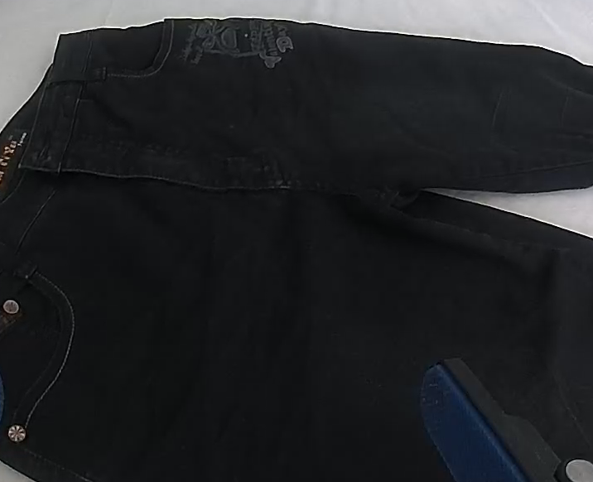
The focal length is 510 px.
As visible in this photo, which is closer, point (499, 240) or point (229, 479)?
point (229, 479)

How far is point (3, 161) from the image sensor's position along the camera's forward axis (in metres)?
0.342

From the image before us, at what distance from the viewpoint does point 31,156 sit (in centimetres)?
34.6

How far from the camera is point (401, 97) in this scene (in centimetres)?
42.3

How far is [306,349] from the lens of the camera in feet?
0.972

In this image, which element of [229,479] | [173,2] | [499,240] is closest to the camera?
[229,479]

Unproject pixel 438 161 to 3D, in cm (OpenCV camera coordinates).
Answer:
(11.2, -6.1, 38.7)

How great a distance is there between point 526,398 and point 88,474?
0.265 m

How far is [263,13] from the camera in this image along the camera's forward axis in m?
0.520

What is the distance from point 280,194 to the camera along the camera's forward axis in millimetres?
354

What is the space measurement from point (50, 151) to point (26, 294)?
12.3 cm

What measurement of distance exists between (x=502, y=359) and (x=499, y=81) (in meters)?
0.275

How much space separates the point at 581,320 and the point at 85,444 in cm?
33.8

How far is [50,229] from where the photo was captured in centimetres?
31.5

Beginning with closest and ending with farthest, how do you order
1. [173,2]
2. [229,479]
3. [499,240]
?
1. [229,479]
2. [499,240]
3. [173,2]

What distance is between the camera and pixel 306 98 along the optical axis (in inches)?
16.13

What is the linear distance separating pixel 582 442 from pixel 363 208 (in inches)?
8.79

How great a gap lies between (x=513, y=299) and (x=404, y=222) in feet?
0.312

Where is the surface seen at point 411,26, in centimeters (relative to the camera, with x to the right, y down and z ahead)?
(13.6, -24.1, 53.5)

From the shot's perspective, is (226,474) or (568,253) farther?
(568,253)

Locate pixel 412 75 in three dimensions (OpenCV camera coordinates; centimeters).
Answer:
(10.9, -14.9, 44.2)

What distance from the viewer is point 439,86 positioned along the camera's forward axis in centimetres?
43.7

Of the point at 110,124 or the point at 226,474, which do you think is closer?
the point at 226,474
